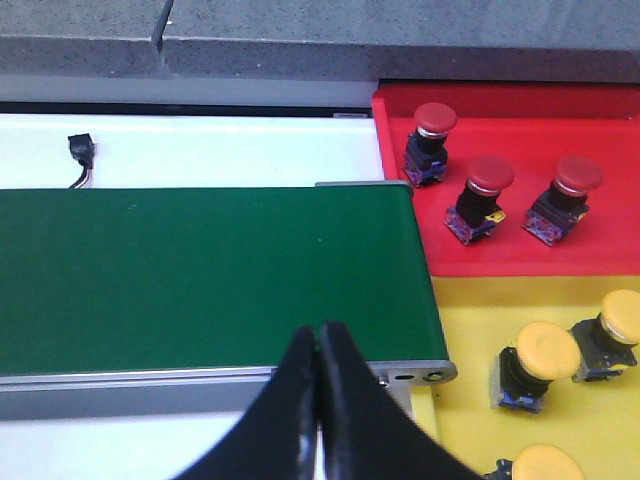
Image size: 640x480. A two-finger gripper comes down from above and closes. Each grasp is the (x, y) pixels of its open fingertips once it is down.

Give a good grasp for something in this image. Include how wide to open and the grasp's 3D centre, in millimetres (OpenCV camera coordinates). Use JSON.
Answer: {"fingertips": [[532, 181], [599, 212]], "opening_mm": 57, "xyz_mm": [208, -27, 417]}

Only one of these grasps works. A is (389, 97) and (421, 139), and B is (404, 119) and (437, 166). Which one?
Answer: B

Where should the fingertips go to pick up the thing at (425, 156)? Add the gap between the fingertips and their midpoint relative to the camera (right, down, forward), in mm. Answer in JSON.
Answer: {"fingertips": [[399, 133], [462, 147]], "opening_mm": 59, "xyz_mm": [105, -82, 459]}

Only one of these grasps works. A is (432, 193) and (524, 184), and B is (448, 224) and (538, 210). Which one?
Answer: A

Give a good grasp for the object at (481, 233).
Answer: [[447, 184], [515, 208]]

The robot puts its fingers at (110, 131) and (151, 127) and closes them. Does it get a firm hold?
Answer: No

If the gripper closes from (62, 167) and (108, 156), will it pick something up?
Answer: No

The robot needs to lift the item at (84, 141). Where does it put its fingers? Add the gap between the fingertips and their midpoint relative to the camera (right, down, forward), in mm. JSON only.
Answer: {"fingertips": [[52, 157], [114, 146]], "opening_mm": 59, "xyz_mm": [-234, -77, 500]}

